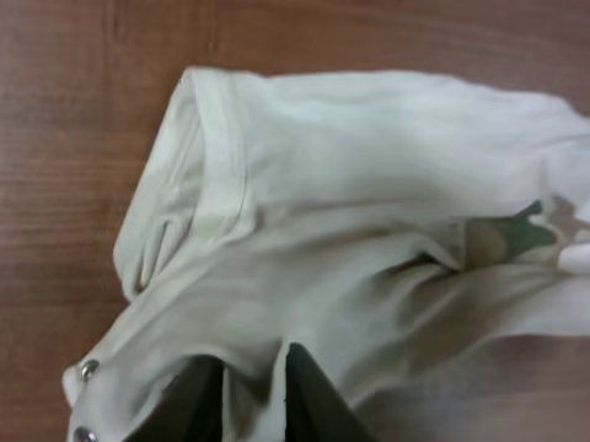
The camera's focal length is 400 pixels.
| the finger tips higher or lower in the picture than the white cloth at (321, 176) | lower |
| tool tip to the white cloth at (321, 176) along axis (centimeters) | 9 |
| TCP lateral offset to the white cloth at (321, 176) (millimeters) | right: 28 |
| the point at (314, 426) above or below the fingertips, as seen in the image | below |
